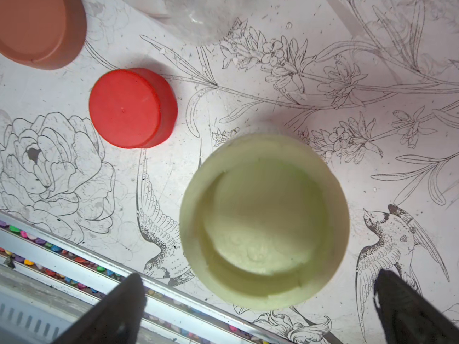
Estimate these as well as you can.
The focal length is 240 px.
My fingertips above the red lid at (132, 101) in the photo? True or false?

False.

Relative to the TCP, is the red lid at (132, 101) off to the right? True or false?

False.

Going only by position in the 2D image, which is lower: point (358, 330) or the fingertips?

Point (358, 330).

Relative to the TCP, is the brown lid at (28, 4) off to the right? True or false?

False.

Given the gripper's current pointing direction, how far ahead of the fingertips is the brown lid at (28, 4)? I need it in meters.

Approx. 0.174 m.

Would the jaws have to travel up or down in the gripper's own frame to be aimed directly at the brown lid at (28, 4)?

Up.

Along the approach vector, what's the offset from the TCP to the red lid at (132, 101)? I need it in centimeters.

Approx. 13.9 cm.

